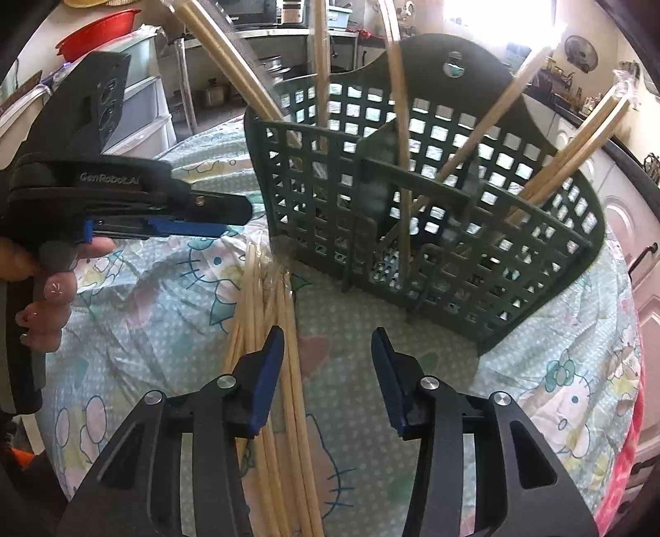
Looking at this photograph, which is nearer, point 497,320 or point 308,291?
point 497,320

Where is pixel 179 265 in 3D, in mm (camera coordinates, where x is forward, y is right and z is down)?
(176, -118, -5)

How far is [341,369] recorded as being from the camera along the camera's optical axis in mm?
136

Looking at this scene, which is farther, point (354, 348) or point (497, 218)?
point (354, 348)

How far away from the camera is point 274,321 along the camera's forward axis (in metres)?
0.148

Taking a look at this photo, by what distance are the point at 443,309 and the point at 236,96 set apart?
1.213m

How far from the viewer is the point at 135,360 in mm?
127

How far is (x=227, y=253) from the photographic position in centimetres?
18.4

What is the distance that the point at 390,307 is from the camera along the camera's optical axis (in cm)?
16.2

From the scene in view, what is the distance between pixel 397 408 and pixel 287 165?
11.8cm

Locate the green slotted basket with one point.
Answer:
(433, 214)

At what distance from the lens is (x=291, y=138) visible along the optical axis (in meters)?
0.108

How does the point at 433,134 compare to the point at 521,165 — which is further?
the point at 433,134

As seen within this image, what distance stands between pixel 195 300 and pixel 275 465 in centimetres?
11.8

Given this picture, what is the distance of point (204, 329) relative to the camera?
0.147m

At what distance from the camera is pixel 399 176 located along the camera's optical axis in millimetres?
93

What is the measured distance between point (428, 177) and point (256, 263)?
0.414 feet

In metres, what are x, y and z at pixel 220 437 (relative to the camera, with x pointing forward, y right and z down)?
(0.051, -0.028, 0.043)
